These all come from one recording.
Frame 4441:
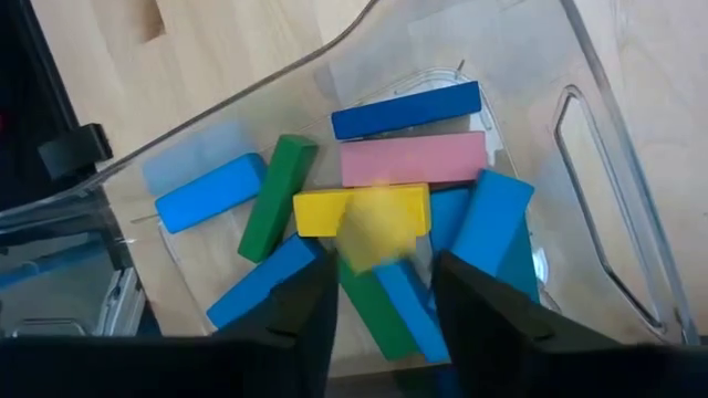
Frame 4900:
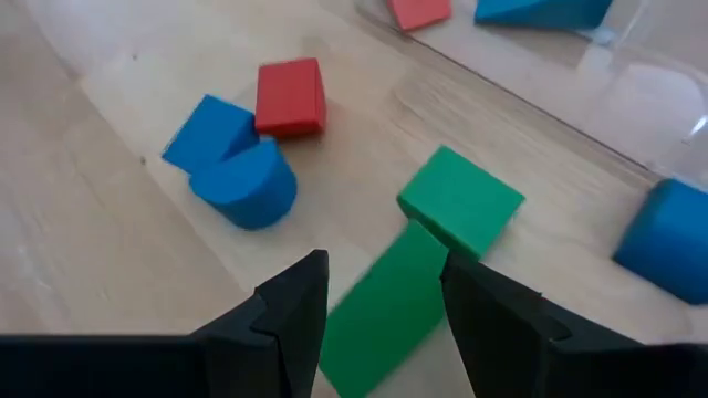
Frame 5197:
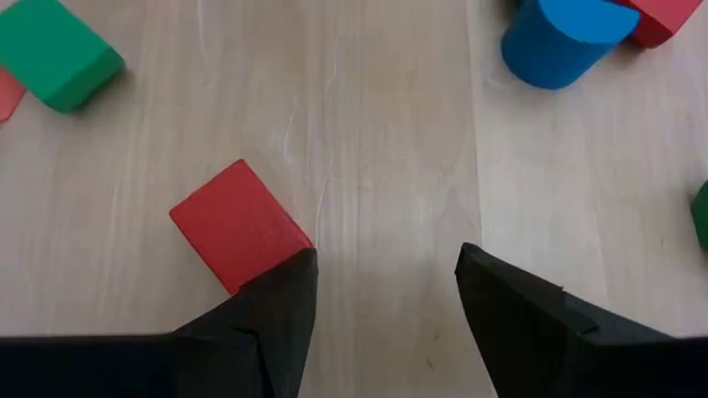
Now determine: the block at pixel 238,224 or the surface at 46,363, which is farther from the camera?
The block at pixel 238,224.
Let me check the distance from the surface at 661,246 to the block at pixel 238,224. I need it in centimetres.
Approx. 15.9 centimetres.
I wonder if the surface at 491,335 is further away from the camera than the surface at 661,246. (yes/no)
No.
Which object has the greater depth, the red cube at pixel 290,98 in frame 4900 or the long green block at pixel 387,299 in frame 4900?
The red cube.
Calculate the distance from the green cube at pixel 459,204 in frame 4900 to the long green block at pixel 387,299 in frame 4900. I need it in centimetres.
Approx. 4.4 centimetres.
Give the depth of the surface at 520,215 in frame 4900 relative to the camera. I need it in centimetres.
Approx. 14.8 centimetres.
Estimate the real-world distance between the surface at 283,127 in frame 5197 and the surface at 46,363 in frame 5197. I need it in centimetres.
Approx. 11.9 centimetres.
